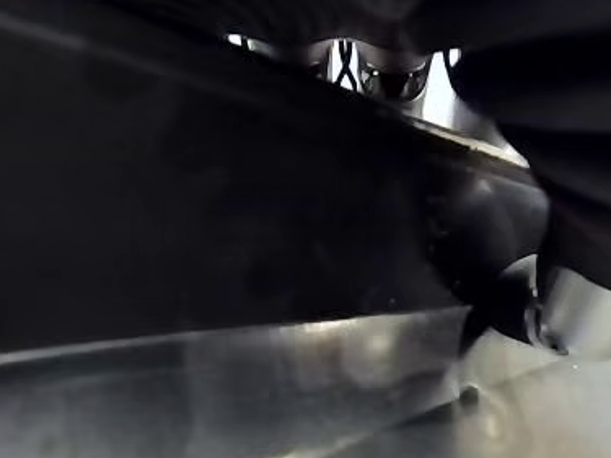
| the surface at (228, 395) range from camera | 10.0cm |
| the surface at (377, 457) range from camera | 10.6cm |
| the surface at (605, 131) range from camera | 6.1cm |
